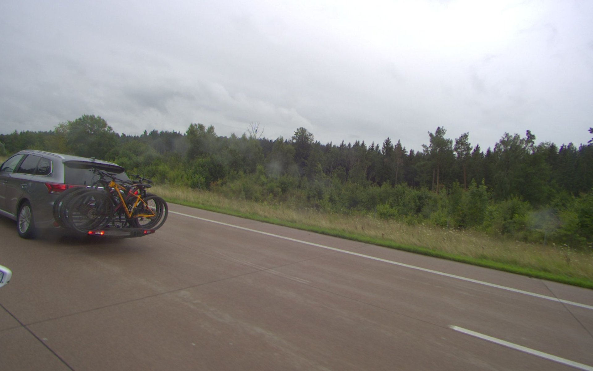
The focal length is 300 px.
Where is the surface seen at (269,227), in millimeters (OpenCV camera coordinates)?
(-1174, 1327, 12471)

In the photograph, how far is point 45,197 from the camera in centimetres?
522

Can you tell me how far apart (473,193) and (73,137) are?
8465cm

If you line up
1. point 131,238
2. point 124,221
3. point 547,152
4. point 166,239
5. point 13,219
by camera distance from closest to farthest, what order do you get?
point 124,221 < point 131,238 < point 166,239 < point 13,219 < point 547,152

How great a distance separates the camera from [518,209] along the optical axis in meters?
27.1

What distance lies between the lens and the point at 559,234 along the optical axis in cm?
2087

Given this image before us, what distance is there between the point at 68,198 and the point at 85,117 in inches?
3499

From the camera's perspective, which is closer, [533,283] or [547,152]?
[533,283]

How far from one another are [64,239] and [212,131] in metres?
72.1

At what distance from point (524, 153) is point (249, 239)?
72.4m

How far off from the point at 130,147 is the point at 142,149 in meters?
2.33

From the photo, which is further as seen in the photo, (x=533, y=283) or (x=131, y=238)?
(x=533, y=283)

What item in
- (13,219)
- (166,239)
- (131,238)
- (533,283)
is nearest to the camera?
(131,238)

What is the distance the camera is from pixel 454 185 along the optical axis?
29.8 meters

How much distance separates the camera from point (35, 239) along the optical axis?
19.1 feet

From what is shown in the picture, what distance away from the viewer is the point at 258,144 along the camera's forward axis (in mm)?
76522

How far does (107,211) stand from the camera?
4402 mm

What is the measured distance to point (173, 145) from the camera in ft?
218

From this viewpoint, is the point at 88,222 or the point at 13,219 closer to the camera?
the point at 88,222

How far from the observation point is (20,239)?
18.6ft

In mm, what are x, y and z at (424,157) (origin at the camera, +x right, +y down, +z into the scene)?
(33029, -8976, 79354)

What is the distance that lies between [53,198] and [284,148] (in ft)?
206

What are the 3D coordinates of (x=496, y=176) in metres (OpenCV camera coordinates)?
(41.42, -3.49, 63.49)
